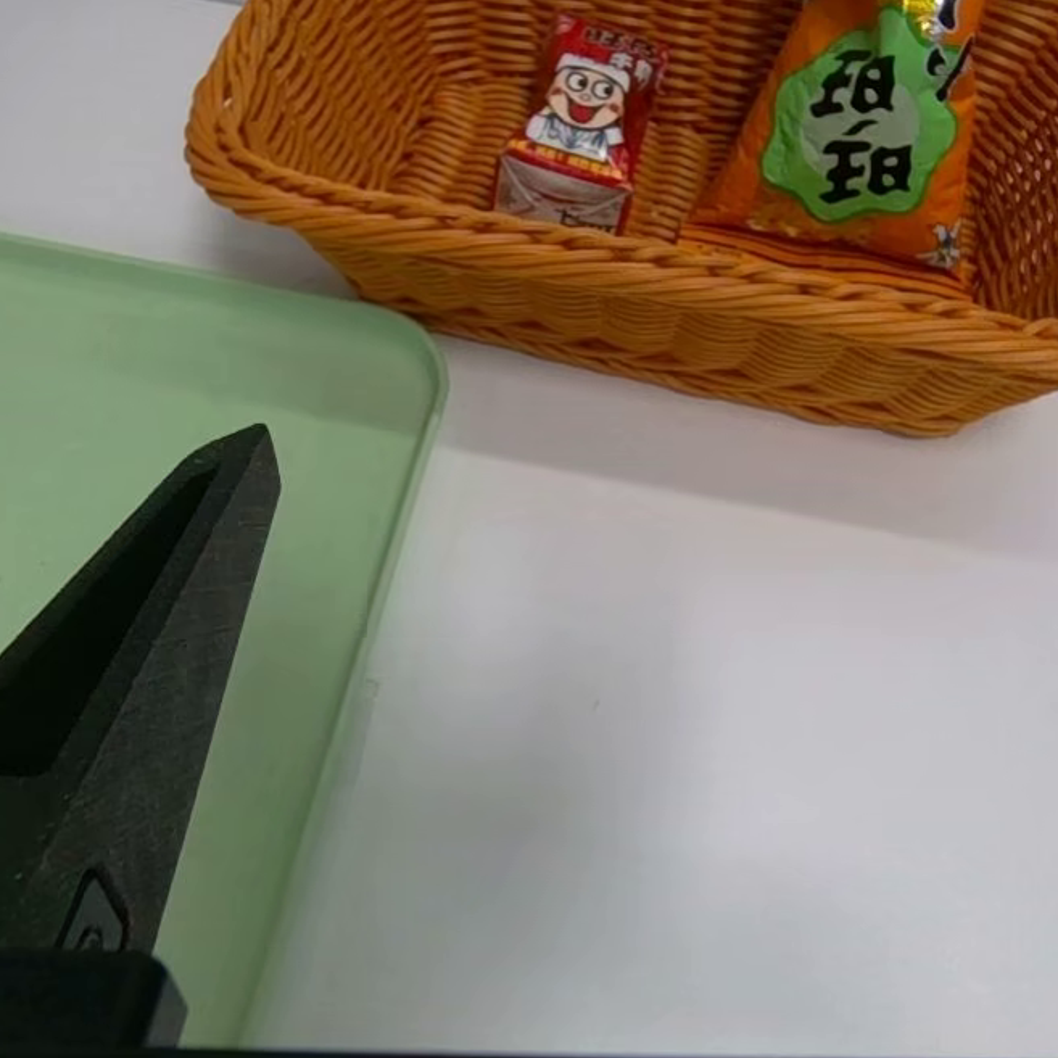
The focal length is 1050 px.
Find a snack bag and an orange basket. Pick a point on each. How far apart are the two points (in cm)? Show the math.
Snack bag: at (569, 160), depth: about 35.2 cm
Orange basket: at (361, 95), depth: about 37.9 cm
Offset across the image: about 8.3 cm
Depth offset = 37.9 - 35.2 = 2.7 cm
Distance = sqrt(offset across the image^2 + depth offset^2) = sqrt(8.3^2 + 2.7^2) = 8.7 cm
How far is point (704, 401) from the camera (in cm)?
36.9
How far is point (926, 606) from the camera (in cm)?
33.4
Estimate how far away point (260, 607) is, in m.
0.313
